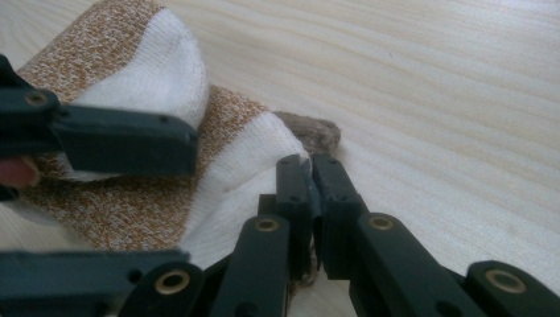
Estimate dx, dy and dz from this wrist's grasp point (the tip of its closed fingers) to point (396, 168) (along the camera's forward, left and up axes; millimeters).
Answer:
(32, -50, 1)

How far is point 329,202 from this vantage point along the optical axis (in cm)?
7.6

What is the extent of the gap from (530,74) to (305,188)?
0.139 metres

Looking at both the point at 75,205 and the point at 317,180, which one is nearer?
the point at 317,180

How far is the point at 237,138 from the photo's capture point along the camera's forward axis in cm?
11.5

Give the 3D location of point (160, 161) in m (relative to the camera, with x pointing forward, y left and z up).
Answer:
(0.083, 0.035, -0.001)

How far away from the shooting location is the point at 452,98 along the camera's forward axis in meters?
0.148

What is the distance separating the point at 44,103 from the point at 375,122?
0.140 meters

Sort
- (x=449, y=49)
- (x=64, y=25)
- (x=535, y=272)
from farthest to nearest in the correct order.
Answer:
(x=64, y=25)
(x=449, y=49)
(x=535, y=272)

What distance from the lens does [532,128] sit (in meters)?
0.133

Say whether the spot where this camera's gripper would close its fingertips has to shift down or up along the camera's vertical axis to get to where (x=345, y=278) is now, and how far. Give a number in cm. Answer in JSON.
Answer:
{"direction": "down", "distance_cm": 2.6}

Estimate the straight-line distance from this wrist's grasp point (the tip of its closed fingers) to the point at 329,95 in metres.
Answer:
0.075

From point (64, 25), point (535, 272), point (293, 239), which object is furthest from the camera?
point (64, 25)

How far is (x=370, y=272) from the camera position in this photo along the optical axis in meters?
0.062

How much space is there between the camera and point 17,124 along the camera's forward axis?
2.90 inches

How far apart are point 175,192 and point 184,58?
5.4 centimetres

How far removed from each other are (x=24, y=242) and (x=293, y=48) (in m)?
0.227

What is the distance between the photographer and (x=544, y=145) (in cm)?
12.9

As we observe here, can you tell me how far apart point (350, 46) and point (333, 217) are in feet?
0.441

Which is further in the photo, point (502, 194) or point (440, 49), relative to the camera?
point (440, 49)

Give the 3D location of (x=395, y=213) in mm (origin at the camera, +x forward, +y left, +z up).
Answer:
(139, -56, -27)

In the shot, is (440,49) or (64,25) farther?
(64,25)

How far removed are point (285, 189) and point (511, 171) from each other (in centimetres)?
11.5

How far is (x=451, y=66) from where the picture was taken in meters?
0.154

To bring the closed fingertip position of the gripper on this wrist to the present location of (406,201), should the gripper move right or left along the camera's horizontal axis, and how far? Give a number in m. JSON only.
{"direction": "right", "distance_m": 0.053}

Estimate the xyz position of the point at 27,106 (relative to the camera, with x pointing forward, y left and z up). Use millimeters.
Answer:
(72, 63, 13)

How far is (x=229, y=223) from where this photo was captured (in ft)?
0.336
